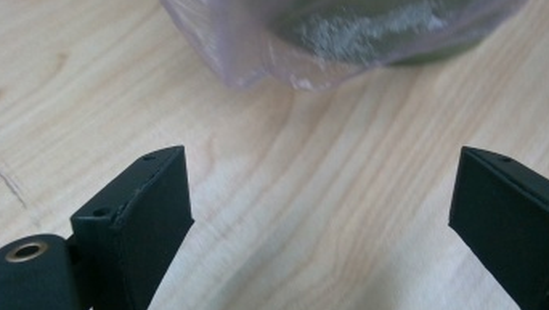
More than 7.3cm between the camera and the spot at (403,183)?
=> Yes.
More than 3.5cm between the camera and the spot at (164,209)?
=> Yes.
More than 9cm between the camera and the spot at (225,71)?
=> Yes.
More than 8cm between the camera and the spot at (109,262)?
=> No.
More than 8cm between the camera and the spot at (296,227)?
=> Yes.
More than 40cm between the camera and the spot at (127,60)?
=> No.
